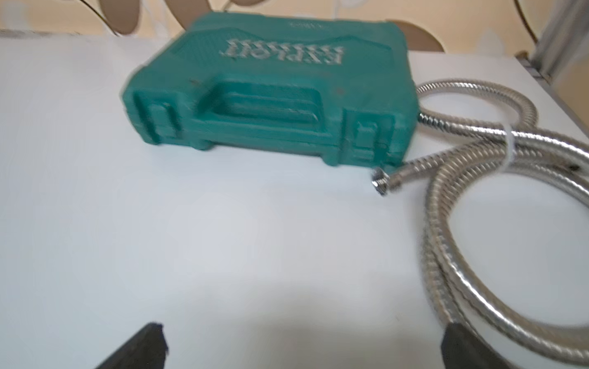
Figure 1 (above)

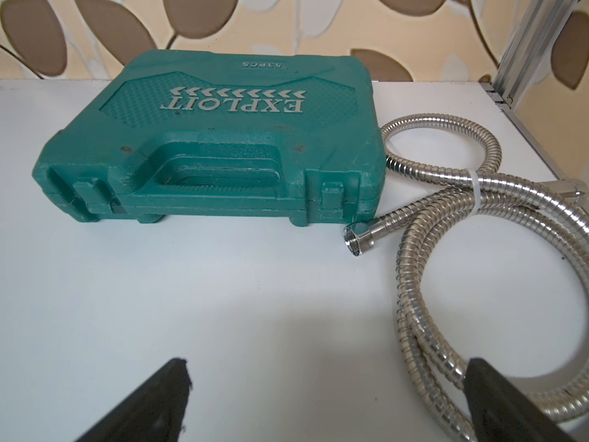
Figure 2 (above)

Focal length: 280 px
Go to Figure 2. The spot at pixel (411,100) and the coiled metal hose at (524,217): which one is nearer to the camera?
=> Going with the coiled metal hose at (524,217).
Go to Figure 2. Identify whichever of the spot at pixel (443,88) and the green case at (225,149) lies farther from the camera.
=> The more distant is the spot at pixel (443,88).
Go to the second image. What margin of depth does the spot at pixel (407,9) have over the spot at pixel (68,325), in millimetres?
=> By about 169 millimetres.
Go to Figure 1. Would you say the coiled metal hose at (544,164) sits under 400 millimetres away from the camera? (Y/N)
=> Y
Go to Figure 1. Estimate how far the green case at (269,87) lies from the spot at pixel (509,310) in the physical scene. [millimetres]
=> I get 224 millimetres.
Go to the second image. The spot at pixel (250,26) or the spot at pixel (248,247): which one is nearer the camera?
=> the spot at pixel (248,247)
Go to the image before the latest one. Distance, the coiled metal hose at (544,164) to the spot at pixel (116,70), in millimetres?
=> I get 490 millimetres.
